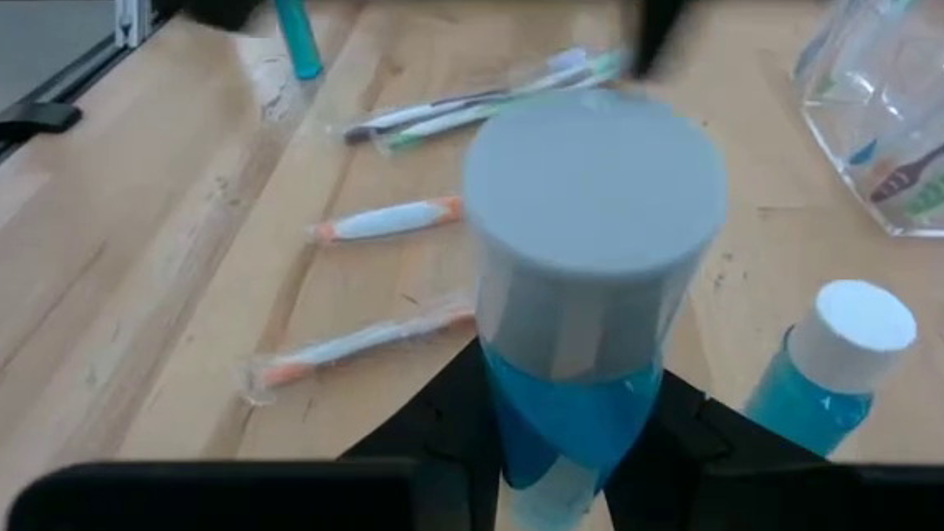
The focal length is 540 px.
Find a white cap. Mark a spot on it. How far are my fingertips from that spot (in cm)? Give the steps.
Where the fingertips would meet: pixel (541, 350), depth ≈ 10.9 cm
White cap: pixel (853, 336), depth ≈ 12.6 cm
Ahead = object depth - fingertip depth = 12.6 - 10.9 = 1.7 cm
Right of the fingertips ≈ 7.6 cm
Down from the fingertips ≈ 0.0 cm
Straight-line distance = √(ahead² + right² + down²) = √(1.7² + 7.6² + 0.0²) = 7.8 cm
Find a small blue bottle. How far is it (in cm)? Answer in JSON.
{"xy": [830, 364], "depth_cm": 13.3}
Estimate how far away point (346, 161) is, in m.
0.33
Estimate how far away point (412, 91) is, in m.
0.39
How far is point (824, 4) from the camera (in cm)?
47.4
